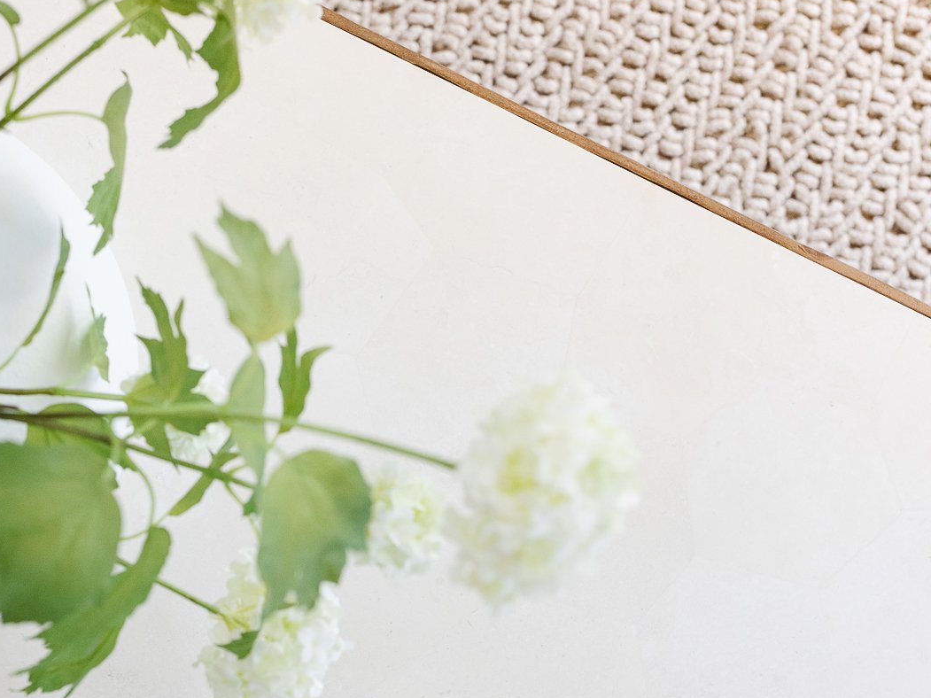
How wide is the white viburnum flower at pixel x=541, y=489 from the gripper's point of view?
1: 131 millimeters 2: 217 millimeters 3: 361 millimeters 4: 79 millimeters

4

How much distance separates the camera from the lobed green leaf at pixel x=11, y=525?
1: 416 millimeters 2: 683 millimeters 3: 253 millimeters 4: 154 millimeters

2

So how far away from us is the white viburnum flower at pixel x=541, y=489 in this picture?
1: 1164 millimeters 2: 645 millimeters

2

